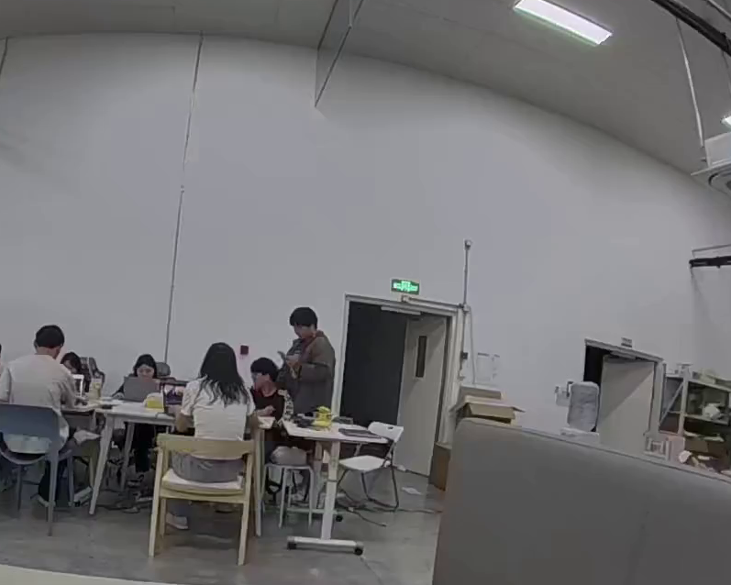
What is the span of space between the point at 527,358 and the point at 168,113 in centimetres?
563.1

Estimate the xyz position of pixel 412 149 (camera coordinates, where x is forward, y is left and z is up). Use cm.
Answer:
(700.2, -67.4, 191.3)

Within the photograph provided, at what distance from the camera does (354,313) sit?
6968mm

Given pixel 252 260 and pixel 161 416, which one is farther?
pixel 252 260

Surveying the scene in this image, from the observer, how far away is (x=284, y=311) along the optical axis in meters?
6.117

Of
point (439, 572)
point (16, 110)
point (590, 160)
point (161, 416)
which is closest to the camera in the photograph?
point (439, 572)

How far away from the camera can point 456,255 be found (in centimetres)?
697.2

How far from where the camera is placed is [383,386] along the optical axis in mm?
7114

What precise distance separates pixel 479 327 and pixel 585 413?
95.16 inches

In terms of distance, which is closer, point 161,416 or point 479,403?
point 161,416

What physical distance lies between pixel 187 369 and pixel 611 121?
291.34 inches

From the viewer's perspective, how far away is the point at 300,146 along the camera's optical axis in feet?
21.362

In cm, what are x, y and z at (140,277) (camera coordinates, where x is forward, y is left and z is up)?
(564.1, 252.9, 25.4)

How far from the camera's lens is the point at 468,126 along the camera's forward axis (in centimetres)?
735.0

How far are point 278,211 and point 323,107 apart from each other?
159.4 cm

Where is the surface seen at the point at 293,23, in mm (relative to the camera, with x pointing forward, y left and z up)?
(6292, 695, 3500)

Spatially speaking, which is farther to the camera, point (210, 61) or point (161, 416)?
point (210, 61)

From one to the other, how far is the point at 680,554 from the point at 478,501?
0.620m

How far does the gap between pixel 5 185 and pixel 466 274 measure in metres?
5.886

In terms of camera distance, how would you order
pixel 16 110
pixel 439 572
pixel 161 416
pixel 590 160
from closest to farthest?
pixel 439 572
pixel 161 416
pixel 16 110
pixel 590 160

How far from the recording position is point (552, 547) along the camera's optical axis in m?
0.866

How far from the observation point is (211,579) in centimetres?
224.8

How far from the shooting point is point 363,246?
656.4 centimetres
